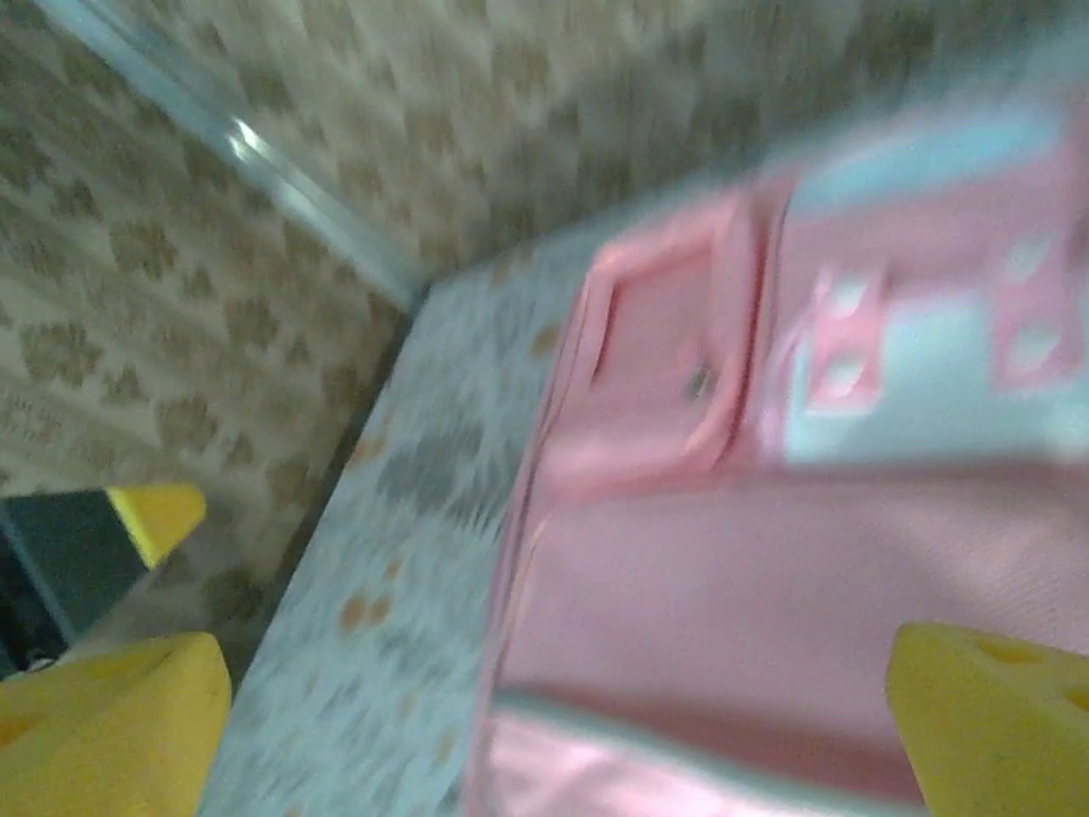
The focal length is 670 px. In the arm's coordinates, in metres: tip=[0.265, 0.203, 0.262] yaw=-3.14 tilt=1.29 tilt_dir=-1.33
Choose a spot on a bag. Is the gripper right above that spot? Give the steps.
Bag: pixel (810, 441)
Going straight down, the gripper lands at: (883, 814)
Error right in the image ≈ 0.013 m (measured in the arm's xy plane; from this camera angle, the point appears left of the landing spot)
Error up in the image ≈ 0.119 m
Image right, in the arm's axes = (cos(yaw), sin(yaw)) = (cos(-3.14), sin(-3.14)) = (-1.000, -0.002)
Image up, in the arm's axes = (-sin(yaw), cos(yaw)) = (0.002, -1.000)
Move = error right * image right + error up * image up = 0.013 * (-1.000, -0.002) + 0.119 * (0.002, -1.000) = (-0.013, -0.119) m
Goal = tip + move = (0.265, 0.203) + (-0.013, -0.119) = (0.252, 0.084) m
Length of the move = sqrt((-0.013)^2 + (-0.119)^2) = 0.120 m
Lined up (within 0.02 m)? 0.120 >= 0.02, so no
